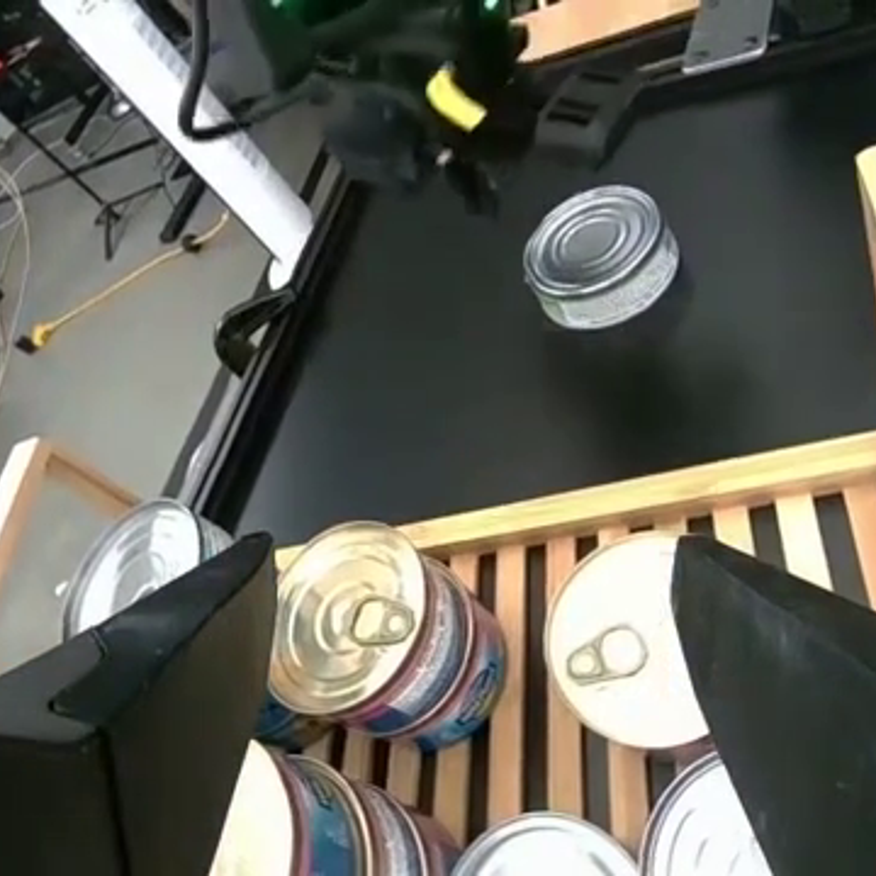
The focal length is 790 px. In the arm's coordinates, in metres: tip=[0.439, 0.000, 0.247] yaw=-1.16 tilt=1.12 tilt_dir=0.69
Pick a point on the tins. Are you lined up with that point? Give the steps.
Tins: pixel (363, 638)
Going straight down, the gripper lands: below the picture
Error right in the picture ≈ -0.119 m
Error up in the picture ≈ 0.089 m
Picture right, in the arm's axes = (cos(yaw), sin(yaw)) = (cos(-1.16), sin(-1.16)) = (0.399, -0.917)
Picture up, in the arm's axes = (-sin(yaw), cos(yaw)) = (0.917, 0.399)
Move = error right * picture right + error up * picture up = -0.119 * (0.399, -0.917) + 0.089 * (0.917, 0.399) = (0.034, 0.145) m
Target = tip + move = (0.439, 0.000) + (0.034, 0.145) = (0.473, 0.145) m
Length of the move = sqrt(0.034^2 + 0.145^2) = 0.149 m
Lined up (within 0.02 m)? 0.149 >= 0.02, so no
